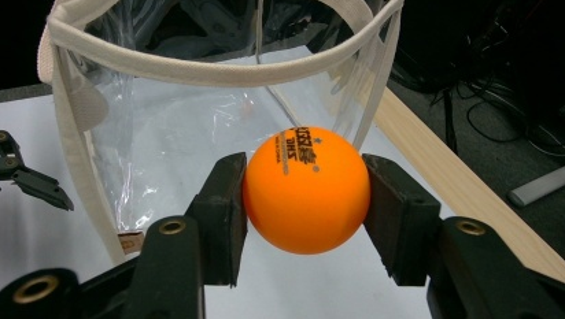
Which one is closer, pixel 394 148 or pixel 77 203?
pixel 77 203

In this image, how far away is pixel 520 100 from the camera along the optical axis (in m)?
1.492

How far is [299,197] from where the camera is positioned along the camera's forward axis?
6.8cm

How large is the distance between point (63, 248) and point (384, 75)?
316 mm

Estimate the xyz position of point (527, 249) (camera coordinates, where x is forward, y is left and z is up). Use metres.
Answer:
(0.353, -0.289, -0.107)

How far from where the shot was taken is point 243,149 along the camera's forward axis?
36.2cm

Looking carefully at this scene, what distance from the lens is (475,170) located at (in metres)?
1.279

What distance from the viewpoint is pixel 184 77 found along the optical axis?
0.378ft

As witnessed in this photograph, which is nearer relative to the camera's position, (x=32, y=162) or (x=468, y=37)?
(x=32, y=162)

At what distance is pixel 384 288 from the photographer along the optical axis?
0.284m

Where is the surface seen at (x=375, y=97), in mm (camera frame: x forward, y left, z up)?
(251, -78, 52)

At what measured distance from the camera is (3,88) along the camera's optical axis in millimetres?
1038

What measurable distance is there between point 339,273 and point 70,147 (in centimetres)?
24.2

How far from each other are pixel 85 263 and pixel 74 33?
226 mm

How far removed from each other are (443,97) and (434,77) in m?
0.128

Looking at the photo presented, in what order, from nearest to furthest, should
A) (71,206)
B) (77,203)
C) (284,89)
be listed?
(71,206), (77,203), (284,89)

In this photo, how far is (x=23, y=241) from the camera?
0.265 meters
